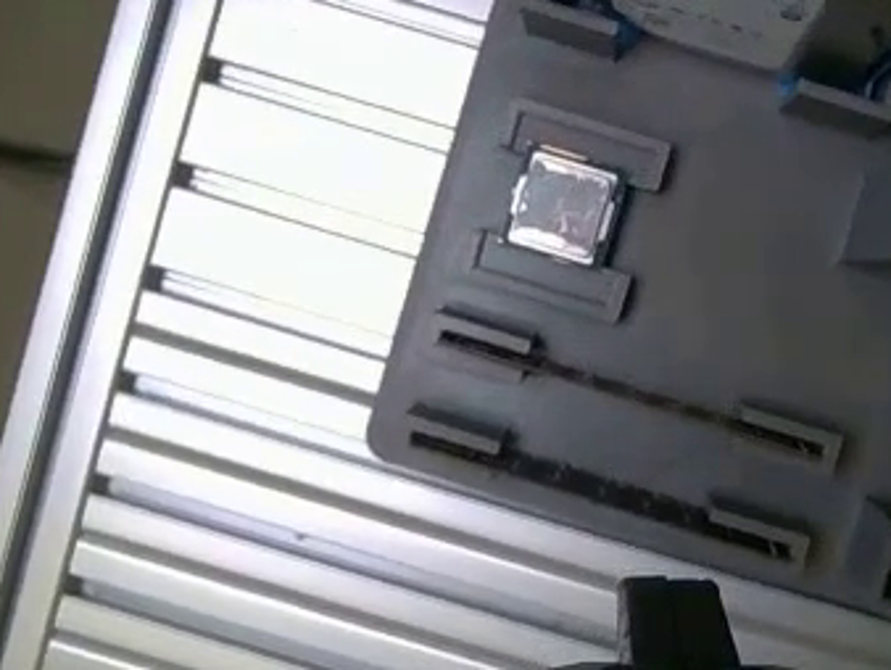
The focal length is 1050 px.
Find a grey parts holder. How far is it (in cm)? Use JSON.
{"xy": [713, 394], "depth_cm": 37.1}
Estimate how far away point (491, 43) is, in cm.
36.6
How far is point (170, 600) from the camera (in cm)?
38.6
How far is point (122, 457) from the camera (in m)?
0.383
